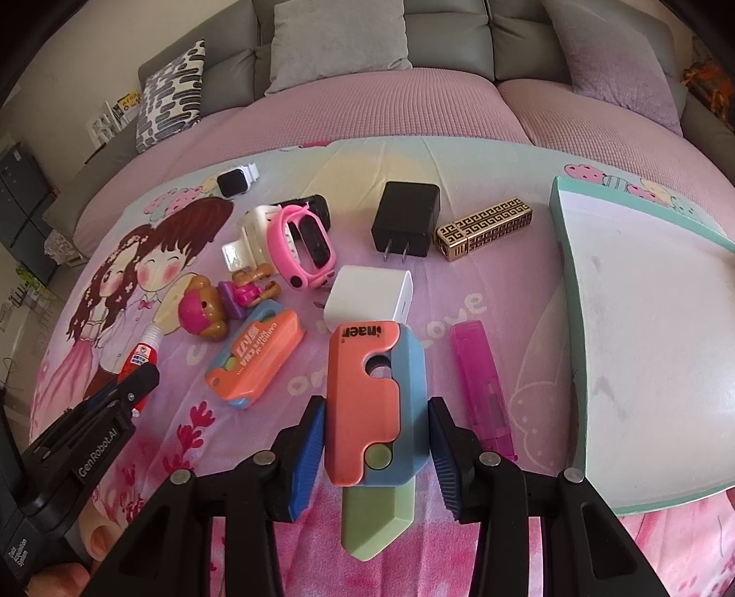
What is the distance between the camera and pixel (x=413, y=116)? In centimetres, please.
37.2

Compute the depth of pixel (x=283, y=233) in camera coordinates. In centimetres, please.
17.5

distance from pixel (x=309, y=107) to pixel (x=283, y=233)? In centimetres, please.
44.5

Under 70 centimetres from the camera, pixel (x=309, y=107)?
yep

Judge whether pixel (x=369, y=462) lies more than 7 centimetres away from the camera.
yep

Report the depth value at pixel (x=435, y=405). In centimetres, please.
10.4

